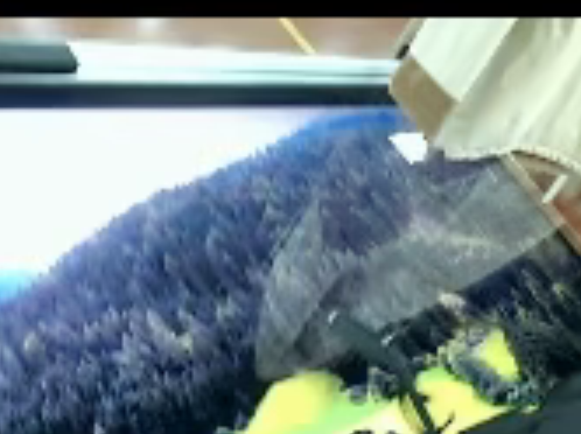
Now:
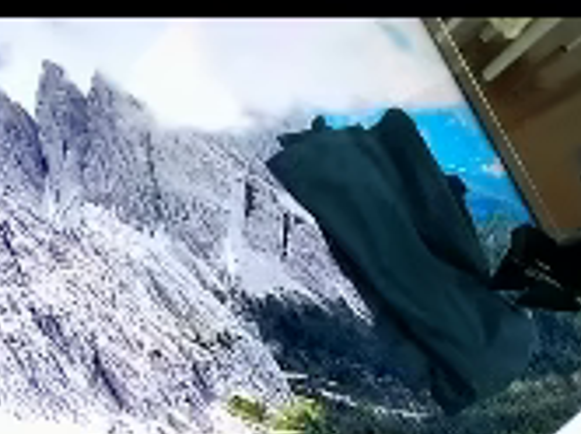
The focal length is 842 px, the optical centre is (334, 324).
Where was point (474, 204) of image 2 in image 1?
out of view
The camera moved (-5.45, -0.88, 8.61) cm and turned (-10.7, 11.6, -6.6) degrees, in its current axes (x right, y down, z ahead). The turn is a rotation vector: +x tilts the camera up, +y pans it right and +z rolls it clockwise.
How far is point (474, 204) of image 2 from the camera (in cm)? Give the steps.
Match in image 1: out of view, so can't triangulate
Estimated depth ~ 96.2 cm
